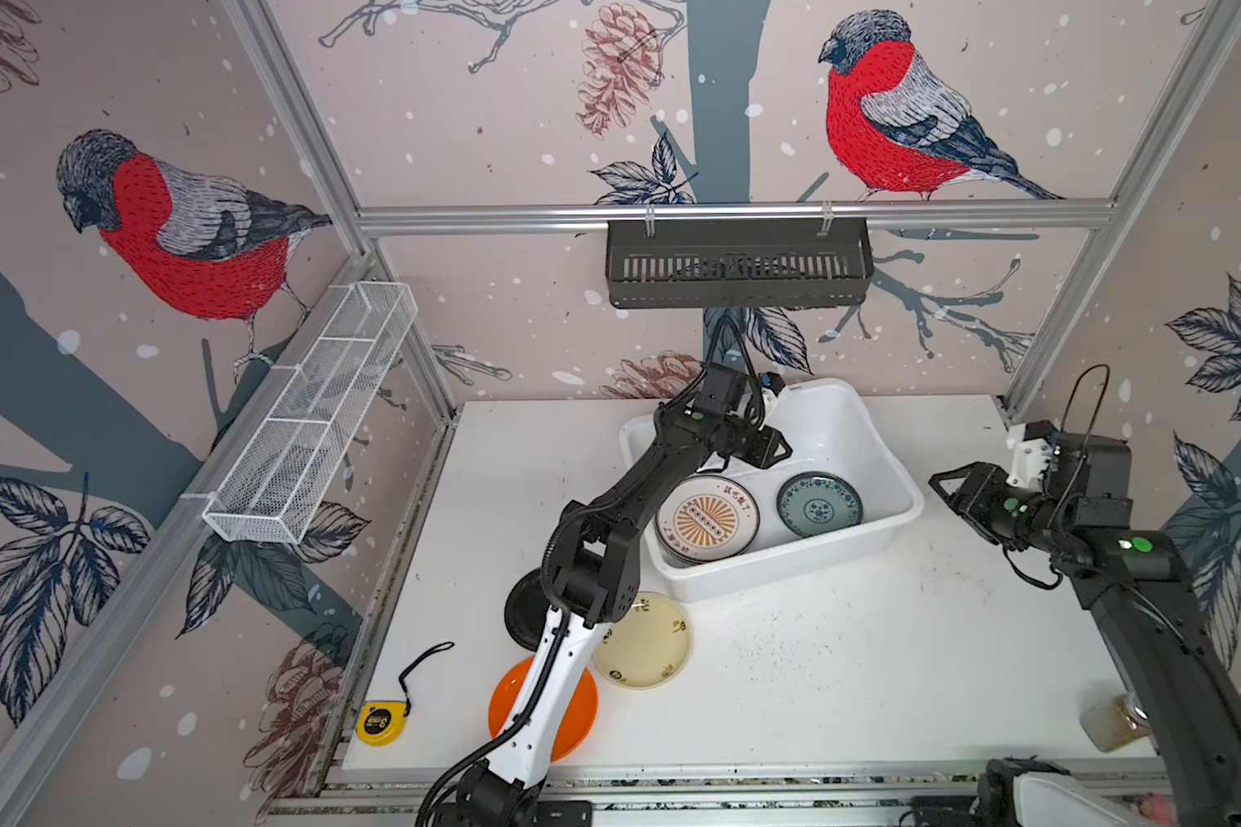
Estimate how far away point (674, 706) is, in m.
0.86
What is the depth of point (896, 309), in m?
1.11
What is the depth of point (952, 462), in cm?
113.6
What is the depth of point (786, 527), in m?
1.03
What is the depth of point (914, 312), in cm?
112.3
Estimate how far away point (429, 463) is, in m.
1.21
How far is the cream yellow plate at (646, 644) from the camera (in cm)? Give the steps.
Endpoints: (606, 674), (686, 615)
Actual size ≈ 14.7 cm
Size in the image = √((686 − 606)² + (674 − 615)²) = 99 px
Focal length ≈ 600 px
Depth = focal length × actual size / size in the image = 600 × 14.7 / 99 = 89.1 cm
